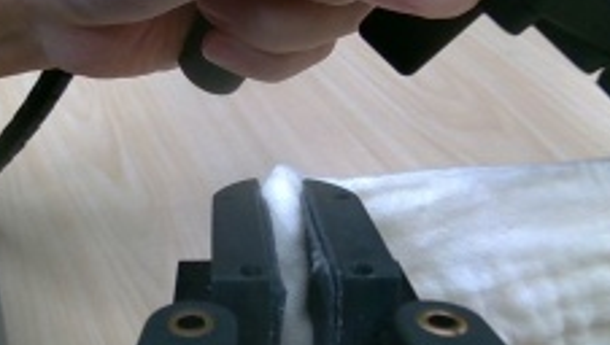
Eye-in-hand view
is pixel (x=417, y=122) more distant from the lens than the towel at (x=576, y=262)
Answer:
yes
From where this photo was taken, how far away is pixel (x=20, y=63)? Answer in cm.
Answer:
about 17.9 cm
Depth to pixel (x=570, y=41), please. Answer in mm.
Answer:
about 141 mm
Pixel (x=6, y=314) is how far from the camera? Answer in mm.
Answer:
about 244 mm
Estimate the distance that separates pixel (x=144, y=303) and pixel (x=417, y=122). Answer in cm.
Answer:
about 16.8 cm
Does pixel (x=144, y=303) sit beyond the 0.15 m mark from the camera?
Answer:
yes
